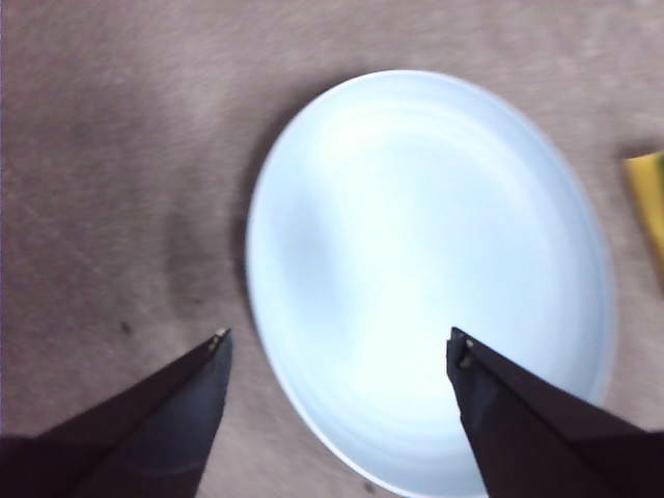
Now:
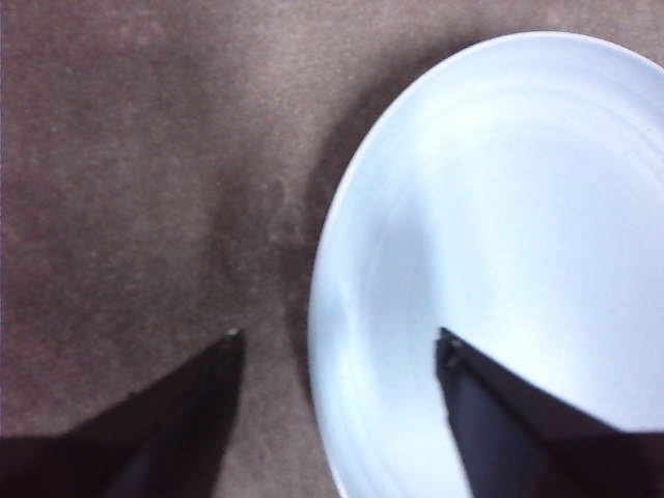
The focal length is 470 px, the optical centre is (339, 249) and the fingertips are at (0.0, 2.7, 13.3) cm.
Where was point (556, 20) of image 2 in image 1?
[416, 62]
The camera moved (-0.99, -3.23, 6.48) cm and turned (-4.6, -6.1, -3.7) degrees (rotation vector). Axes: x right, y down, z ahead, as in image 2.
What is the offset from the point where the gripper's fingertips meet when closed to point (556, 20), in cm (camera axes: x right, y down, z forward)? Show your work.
In image 1: (416, 62)
Lens distortion: small
Corrected for the turn = (416, 62) rotated by (4.6, 6.1, 3.7) degrees = (486, 19)
Disparity in x = 486 - 556 = -70 px
Pixels from centre = 486 - 339 = 147 px
Depth = (focal length * move right - pixels from centre * move ahead) / disparity = (470 * (-0.99) - 147 * 6.48) / (-70) = (-465.3 - 952.56) / (-70) = -1417.86 / (-70) = 20.3 cm
Right of the camera = (x - centre x) * depth / focal length = (556 - 339) * 20.3 / 470 = 9.4 cm
Down from the camera = (y - centre y) * depth / focal length = (20 - 249) * 20.3 / 470 = -9.9 cm
Offset = (right, down, depth) - fingertips = (9.4, -9.9, 20.3) - (0.0, 2.7, 13.3) = (9.4, -12.6, 7.0) cm
Would closing now pinch that exact spot? no
